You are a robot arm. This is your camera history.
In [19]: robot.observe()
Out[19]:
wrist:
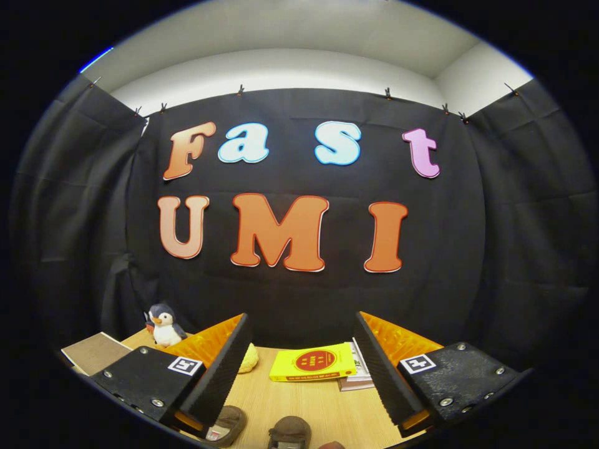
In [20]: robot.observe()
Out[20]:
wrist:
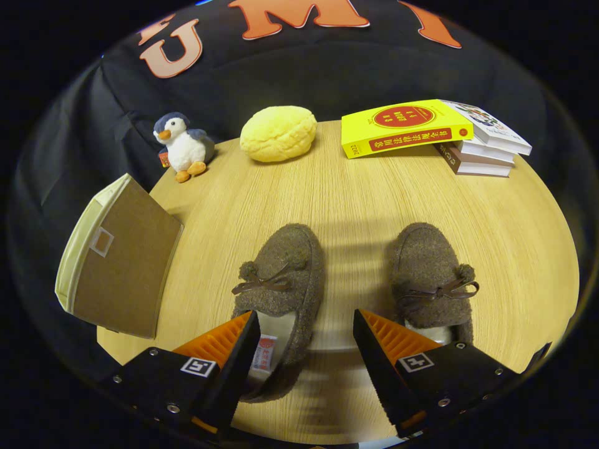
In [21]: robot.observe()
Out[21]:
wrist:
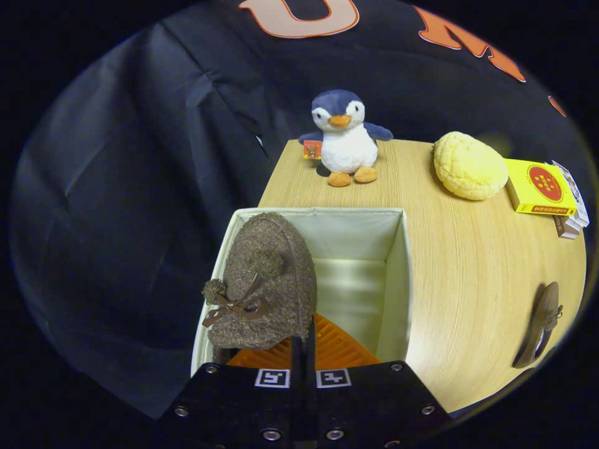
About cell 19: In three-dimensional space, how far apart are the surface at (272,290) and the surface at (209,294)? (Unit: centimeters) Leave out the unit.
31.5
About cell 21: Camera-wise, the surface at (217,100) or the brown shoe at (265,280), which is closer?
brown shoe at (265,280)
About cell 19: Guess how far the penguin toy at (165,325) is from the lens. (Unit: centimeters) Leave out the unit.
55.4
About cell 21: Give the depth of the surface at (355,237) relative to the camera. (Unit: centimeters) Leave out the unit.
25.7
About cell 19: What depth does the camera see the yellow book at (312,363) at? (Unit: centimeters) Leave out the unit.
51.6
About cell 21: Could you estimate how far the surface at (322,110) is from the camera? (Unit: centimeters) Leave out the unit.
31.3
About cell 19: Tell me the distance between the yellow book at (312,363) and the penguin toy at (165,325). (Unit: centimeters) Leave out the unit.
55.9
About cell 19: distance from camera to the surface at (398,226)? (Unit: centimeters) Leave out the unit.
80.5
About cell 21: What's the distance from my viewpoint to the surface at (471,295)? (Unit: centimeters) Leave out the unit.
24.2
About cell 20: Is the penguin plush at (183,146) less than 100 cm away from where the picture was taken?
Yes
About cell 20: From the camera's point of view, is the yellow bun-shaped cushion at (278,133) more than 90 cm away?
No
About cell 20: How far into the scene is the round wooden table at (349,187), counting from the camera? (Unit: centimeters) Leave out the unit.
33.2
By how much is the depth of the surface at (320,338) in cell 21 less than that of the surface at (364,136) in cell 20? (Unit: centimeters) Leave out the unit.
24.4
